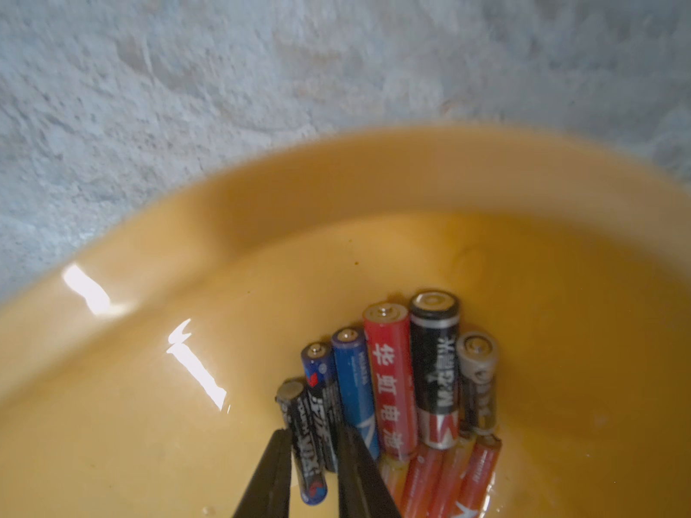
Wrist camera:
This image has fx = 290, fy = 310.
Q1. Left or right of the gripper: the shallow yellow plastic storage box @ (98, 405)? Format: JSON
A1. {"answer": "left"}

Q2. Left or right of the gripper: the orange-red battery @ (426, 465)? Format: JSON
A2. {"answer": "right"}

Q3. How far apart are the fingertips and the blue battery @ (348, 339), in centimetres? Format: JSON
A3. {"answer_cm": 3}

